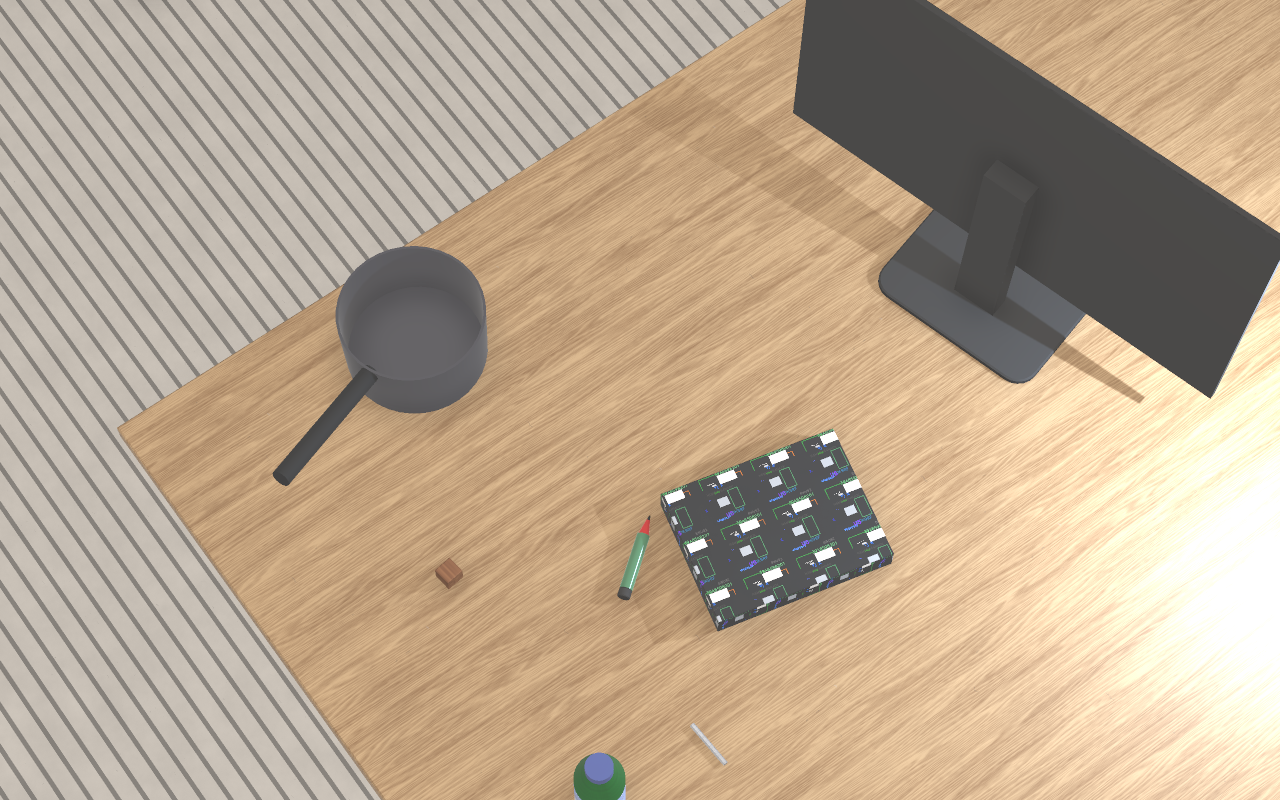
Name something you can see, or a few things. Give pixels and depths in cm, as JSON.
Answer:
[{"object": "marker", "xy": [634, 561], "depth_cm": 285.3}, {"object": "block", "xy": [449, 573], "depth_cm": 283.9}]

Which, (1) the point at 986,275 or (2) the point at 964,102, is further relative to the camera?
(1) the point at 986,275

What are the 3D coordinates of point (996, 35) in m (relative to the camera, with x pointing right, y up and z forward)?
(0.440, 0.450, 3.161)

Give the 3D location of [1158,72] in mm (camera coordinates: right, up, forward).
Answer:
(636, 402, 3141)

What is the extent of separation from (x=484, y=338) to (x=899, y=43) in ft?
1.900

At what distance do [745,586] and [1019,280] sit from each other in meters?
0.512

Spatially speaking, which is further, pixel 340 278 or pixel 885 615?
pixel 340 278

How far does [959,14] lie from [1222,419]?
2.015ft

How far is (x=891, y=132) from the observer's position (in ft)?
9.447

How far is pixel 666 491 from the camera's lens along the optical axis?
2.905m

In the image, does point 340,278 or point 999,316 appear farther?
point 340,278

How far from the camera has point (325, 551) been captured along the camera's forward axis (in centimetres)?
287.2

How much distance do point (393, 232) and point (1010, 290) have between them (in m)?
1.252

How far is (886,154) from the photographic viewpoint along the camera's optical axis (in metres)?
2.926

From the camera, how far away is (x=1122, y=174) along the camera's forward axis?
262.4 centimetres

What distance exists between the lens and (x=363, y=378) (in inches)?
112.38

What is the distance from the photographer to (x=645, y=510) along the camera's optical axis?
2895 millimetres

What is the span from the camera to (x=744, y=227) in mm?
3047
